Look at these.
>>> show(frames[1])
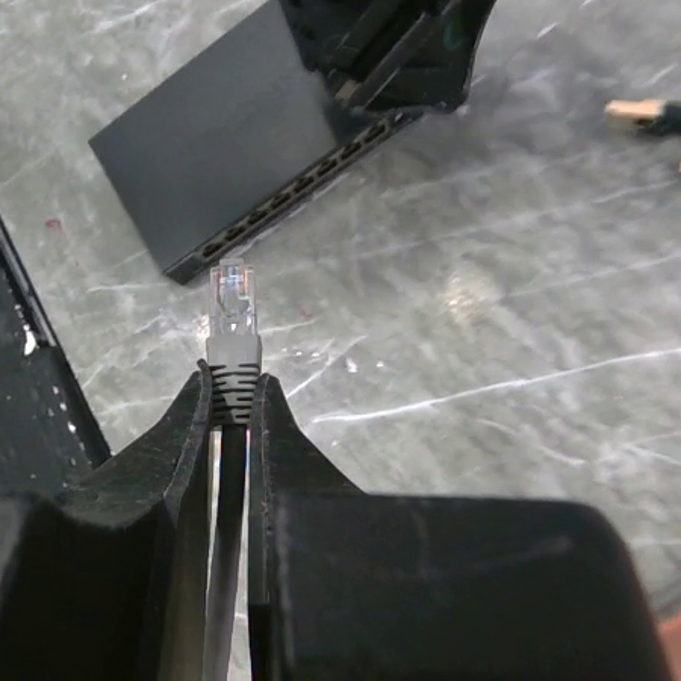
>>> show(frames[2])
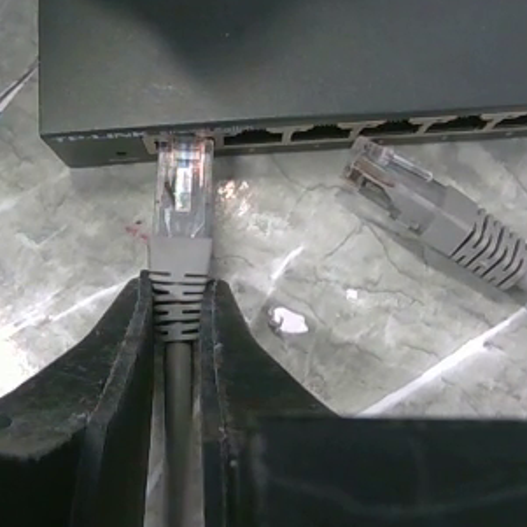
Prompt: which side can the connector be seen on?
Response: right

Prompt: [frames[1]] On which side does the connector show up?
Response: left

